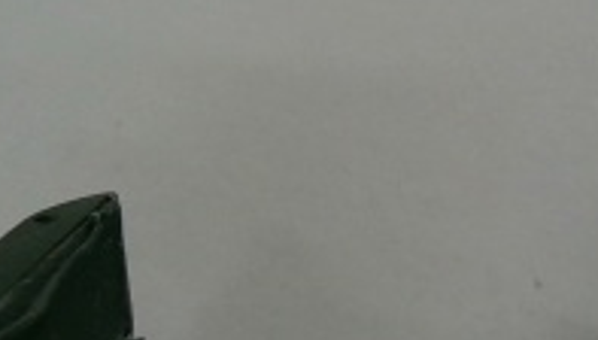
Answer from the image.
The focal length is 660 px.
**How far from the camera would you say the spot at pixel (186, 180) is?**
13.7 centimeters.

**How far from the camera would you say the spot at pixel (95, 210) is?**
8.7 centimeters.

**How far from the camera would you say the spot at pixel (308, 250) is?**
12.7 centimeters.

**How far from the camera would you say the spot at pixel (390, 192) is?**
13.4 centimeters.

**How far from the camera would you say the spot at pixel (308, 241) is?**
12.8 centimeters.

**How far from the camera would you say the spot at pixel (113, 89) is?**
15.3 centimeters.

